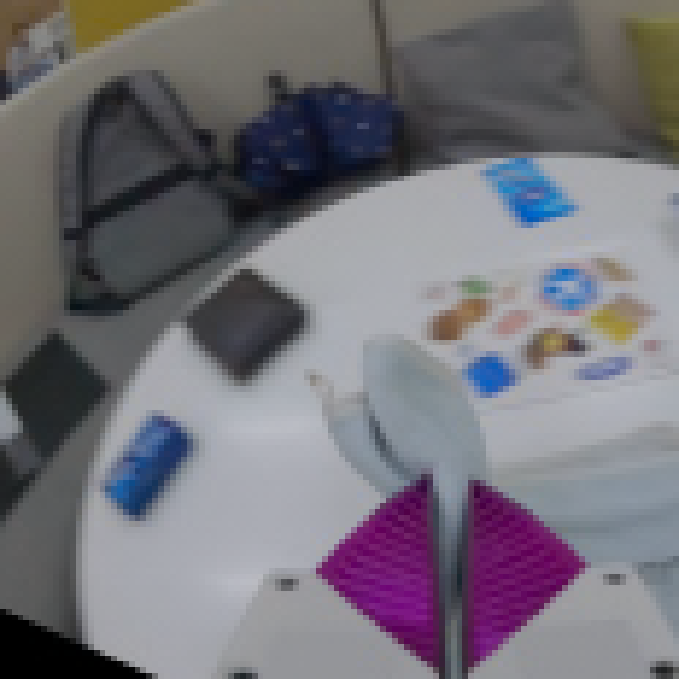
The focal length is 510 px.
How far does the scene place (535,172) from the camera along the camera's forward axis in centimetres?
55.7

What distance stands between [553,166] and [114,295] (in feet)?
2.905

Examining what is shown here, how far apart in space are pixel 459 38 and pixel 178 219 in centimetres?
71.3

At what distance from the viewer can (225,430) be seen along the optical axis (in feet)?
1.443

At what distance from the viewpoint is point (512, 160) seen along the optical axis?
0.587 meters

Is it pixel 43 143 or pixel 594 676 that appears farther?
pixel 43 143

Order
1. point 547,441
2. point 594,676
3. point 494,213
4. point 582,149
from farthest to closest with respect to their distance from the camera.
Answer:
point 582,149, point 494,213, point 547,441, point 594,676

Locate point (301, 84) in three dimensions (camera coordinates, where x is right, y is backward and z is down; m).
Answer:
(-0.113, -1.110, -0.593)

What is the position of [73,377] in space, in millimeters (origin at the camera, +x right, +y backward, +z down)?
(-537, -913, 85)

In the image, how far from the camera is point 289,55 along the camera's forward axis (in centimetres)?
106.5

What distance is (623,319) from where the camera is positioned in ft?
1.286

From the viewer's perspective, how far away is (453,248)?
0.510 metres

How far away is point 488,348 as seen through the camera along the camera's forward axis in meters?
0.417

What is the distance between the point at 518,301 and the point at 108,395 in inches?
28.78

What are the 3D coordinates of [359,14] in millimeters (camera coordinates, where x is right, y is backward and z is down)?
(13, -1015, -742)

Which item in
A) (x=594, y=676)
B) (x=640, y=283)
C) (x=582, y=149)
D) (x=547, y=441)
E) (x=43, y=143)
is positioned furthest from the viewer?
(x=43, y=143)

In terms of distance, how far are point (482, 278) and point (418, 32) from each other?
33.69 inches

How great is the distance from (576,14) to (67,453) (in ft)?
4.488

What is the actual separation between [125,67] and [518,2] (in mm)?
923

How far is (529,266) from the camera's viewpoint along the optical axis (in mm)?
464

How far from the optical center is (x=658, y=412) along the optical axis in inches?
12.93

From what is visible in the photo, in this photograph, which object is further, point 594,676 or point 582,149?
point 582,149

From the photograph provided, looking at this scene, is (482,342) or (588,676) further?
(482,342)
